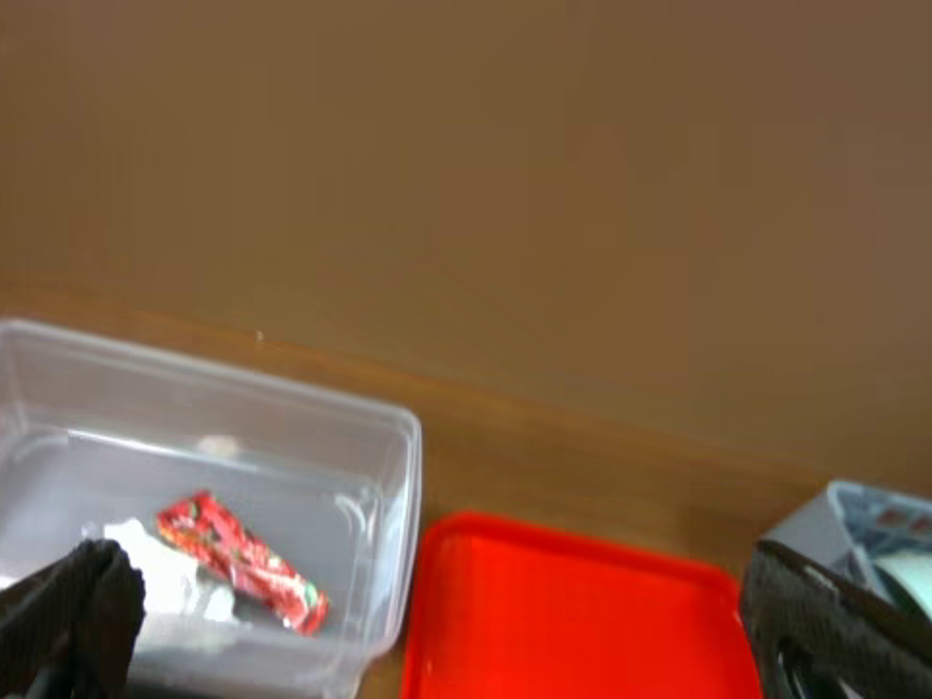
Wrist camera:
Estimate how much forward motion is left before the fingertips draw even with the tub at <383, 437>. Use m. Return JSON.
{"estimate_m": 0.335}
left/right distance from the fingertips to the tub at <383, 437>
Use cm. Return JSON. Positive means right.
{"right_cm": -4.5}
